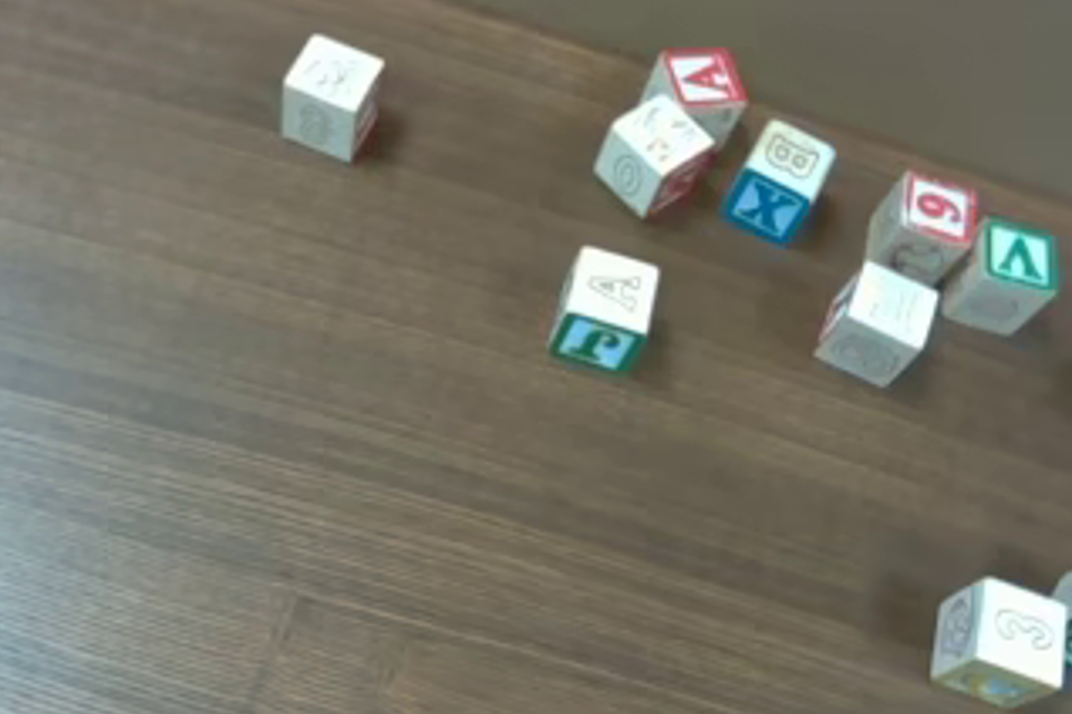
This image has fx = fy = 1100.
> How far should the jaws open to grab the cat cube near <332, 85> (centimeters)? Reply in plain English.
3.6 cm or so.
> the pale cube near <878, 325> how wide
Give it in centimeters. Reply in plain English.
I'd say 3.5 cm.
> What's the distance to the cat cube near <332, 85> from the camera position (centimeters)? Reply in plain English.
Around 41.6 cm.
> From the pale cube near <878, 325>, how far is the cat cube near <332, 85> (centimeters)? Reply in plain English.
Looks like 22.3 cm.
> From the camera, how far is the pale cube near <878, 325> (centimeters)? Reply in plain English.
It's 40.3 cm away.
